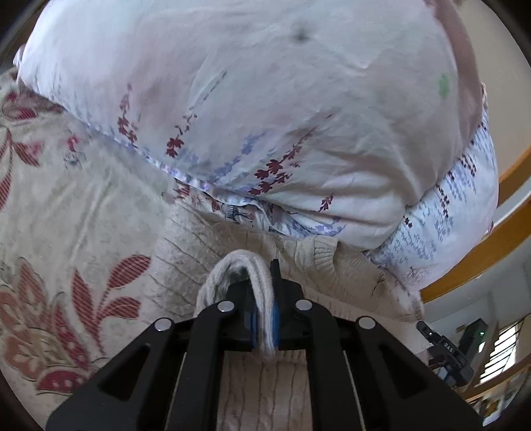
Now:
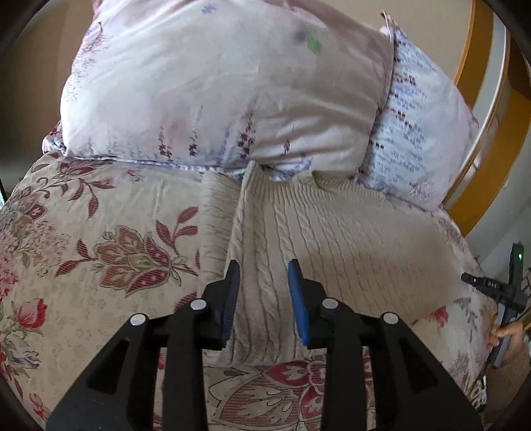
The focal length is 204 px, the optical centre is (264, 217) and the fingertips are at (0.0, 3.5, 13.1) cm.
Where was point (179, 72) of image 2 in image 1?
out of view
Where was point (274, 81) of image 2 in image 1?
[378, 102]
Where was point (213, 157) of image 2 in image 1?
[205, 173]
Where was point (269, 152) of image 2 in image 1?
[299, 202]
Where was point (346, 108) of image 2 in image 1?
[416, 180]
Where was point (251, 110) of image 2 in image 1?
[312, 129]
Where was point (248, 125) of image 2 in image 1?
[292, 150]
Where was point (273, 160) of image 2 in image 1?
[295, 209]
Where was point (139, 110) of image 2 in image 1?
[107, 38]
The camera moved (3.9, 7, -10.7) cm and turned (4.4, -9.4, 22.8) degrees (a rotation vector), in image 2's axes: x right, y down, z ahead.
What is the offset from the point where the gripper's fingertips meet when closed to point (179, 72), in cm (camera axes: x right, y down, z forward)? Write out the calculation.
In image 1: out of view, so can't triangulate
Depth by eye ≈ 16.6 cm
Right of the camera ≈ -9.2 cm
Down from the camera ≈ -15.7 cm
Offset = (right, down, depth) − fingertips = (-9.2, -15.7, 16.6) − (0.0, 3.5, 13.1) = (-9.2, -19.2, 3.5) cm
Is that point where the fingertips would close? no
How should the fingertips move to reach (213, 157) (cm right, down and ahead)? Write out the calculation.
In image 1: (205, 173)
Lens distortion: small
Corrected for the turn = (205, 173) rotated by (-4.4, 9.4, -22.8) degrees = (231, 209)
Shift in y = 209 − 157 = 52 px
Pixels from centre = 209 − 217 = -8 px
Depth = (focal length × move down − pixels from centre × move ahead) / shift = (204 × 7 − (-8) × (-10.7)) / 52 = (1428 − 85.6) / 52 = 1342.4 / 52 = 25.8 cm
Right of the camera ≈ -6.8 cm
Down from the camera ≈ -8.0 cm
Offset = (right, down, depth) − fingertips = (-6.8, -8.0, 25.8) − (0.0, 3.5, 13.1) = (-6.8, -11.5, 12.7) cm
Is that point where the fingertips would close? no
